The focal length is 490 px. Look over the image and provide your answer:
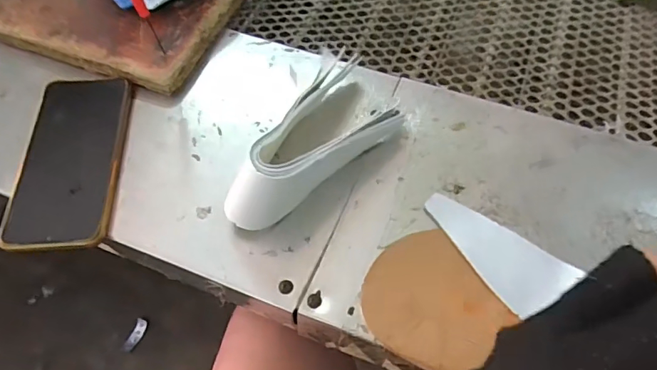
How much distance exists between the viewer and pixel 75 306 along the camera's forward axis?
108.1cm

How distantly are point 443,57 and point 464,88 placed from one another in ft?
0.154

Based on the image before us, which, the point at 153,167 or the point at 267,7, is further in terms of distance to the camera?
the point at 267,7

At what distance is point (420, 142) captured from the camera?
0.405m

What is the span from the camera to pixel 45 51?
0.451m

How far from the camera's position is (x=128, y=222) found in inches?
14.78

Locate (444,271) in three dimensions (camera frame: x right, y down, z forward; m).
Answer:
(0.082, 0.061, 0.343)

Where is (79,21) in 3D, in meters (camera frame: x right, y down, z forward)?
(-0.239, -0.157, 0.466)

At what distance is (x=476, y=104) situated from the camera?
428 millimetres

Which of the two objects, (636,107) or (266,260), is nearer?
(266,260)

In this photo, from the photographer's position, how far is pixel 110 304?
41.99 inches

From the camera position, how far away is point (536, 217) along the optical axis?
0.365 m

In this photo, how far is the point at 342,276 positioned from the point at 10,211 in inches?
10.20

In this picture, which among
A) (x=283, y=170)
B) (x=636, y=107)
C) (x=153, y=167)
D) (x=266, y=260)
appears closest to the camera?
(x=283, y=170)

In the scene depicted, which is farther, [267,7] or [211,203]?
[267,7]

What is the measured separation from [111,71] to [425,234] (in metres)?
0.313

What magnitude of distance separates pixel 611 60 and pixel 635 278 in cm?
40.7

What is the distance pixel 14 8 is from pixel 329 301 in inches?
16.52

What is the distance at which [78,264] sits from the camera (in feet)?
3.566

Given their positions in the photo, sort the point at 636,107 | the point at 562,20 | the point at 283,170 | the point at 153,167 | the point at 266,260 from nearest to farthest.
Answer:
the point at 283,170, the point at 266,260, the point at 153,167, the point at 636,107, the point at 562,20

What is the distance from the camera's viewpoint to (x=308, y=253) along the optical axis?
1.185 ft

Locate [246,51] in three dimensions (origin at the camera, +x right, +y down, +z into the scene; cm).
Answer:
(-7.9, -12.8, 46.8)

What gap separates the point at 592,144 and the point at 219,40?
35.0 centimetres
